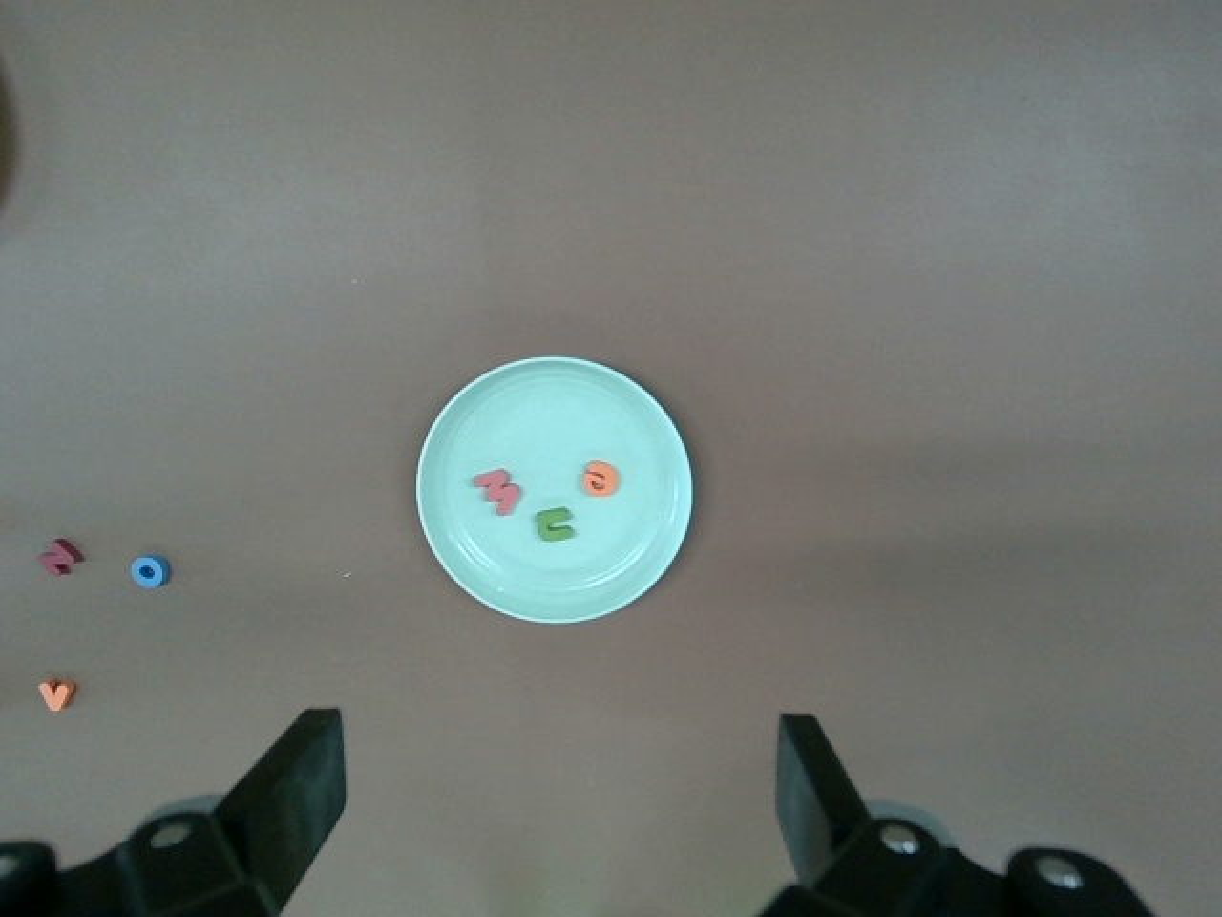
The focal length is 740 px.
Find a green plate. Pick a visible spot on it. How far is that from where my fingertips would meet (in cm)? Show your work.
Where the fingertips would meet: at (567, 730), depth ≈ 16.4 cm
Green plate: at (554, 490), depth ≈ 55.3 cm
Ahead = object depth − fingertip depth = 55.3 − 16.4 = 38.9 cm
Right of the fingertips ≈ -3.5 cm
Down from the fingertips ≈ -3.8 cm
Distance = √(ahead² + right² + down²) = √(38.9² + (-3.5)² + (-3.8)²) = 39.2 cm
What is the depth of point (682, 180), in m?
0.510
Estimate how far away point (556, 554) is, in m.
0.563
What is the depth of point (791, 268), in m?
0.521
